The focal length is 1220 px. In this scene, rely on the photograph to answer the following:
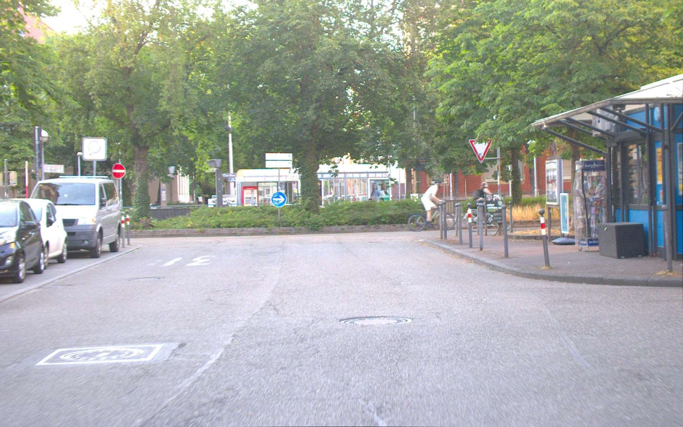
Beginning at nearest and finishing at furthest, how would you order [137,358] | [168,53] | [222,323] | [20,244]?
[137,358]
[222,323]
[20,244]
[168,53]

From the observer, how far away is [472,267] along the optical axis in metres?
23.6

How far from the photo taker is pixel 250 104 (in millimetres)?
48541

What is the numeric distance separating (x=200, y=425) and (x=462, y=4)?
41622mm

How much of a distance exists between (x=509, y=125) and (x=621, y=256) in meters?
8.88

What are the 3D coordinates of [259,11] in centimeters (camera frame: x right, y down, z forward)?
(-325, -797, 4949)

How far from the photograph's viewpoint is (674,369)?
1005cm

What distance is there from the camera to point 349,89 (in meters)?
45.5

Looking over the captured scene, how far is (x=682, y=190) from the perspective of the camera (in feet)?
66.2

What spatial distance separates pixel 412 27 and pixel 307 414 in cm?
3867

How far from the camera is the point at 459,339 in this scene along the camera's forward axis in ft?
38.8

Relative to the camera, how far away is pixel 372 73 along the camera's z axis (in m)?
43.9

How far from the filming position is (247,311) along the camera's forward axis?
15.0m

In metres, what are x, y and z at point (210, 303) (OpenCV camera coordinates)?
(-1.76, 1.28, 16.62)

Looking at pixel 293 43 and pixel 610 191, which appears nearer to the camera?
pixel 610 191

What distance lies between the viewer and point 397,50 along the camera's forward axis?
144 ft

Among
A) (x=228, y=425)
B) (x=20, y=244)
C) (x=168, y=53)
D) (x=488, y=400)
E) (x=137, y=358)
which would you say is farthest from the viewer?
(x=168, y=53)

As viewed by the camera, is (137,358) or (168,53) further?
(168,53)

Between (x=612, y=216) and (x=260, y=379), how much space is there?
15.5 metres

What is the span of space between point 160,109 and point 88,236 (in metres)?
19.1

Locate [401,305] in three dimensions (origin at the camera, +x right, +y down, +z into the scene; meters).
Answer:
(0.79, 1.21, 15.36)

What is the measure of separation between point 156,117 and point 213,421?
3990cm

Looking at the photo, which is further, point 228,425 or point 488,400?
point 488,400
